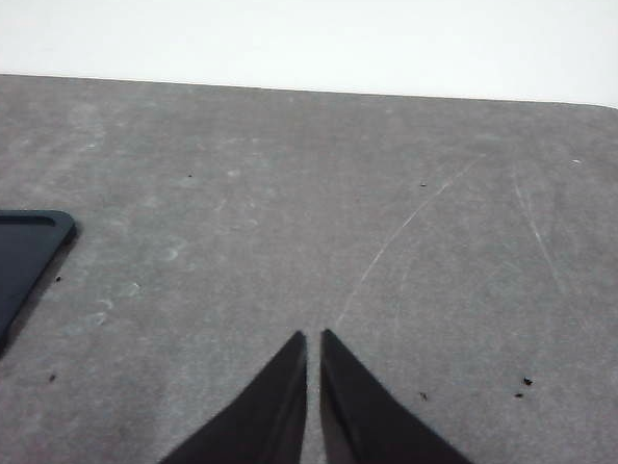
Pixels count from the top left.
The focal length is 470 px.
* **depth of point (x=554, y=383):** 0.271 m
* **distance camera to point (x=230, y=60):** 0.687 m
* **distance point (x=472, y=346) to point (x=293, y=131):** 0.360 m
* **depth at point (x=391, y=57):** 0.692 m
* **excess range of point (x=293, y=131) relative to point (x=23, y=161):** 0.116 m
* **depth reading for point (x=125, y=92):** 0.649 m
